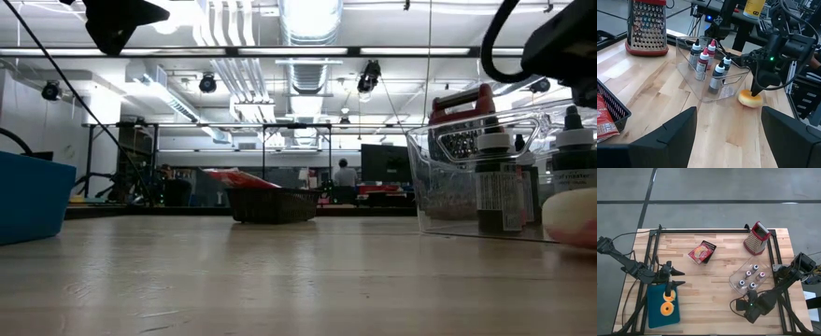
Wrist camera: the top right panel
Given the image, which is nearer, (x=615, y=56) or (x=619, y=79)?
(x=619, y=79)

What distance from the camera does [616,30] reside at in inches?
103.09

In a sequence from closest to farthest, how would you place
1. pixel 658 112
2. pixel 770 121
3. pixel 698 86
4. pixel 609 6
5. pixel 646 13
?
1. pixel 770 121
2. pixel 658 112
3. pixel 698 86
4. pixel 646 13
5. pixel 609 6

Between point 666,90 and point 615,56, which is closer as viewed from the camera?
point 666,90

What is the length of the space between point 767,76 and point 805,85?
1.343 ft

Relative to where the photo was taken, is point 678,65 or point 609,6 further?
point 609,6

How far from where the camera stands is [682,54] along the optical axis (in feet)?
1.641

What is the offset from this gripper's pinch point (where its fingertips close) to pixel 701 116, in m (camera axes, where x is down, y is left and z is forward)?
(0.070, 0.035, 0.306)

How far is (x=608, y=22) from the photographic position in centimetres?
278.8

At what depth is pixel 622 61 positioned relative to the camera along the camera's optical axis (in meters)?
0.531

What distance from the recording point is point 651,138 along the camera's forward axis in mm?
62

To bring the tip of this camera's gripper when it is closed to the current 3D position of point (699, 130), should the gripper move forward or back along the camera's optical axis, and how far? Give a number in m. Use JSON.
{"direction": "forward", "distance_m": 0.268}

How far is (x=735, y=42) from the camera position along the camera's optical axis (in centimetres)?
106.8

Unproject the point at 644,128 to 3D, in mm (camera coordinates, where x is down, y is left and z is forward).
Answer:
(102, 146, 350)

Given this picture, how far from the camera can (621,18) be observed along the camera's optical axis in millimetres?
3054

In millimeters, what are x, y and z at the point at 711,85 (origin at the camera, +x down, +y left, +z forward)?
(5, -8, 432)

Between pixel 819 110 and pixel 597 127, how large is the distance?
0.907 metres

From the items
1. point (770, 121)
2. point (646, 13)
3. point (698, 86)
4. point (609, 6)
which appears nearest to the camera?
point (770, 121)

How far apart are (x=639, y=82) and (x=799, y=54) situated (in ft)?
1.526

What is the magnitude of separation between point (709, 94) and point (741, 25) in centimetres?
71.3

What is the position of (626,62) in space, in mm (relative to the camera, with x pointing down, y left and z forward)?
(-74, 283, 531)

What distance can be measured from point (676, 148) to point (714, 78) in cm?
34.5

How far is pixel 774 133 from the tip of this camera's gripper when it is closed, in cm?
3.3

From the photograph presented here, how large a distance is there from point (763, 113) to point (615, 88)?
0.437 m

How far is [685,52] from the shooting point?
59.6 centimetres

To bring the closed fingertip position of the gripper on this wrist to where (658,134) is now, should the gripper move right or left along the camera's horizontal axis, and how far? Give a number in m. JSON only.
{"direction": "left", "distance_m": 0.037}

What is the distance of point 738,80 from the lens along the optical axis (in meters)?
0.473
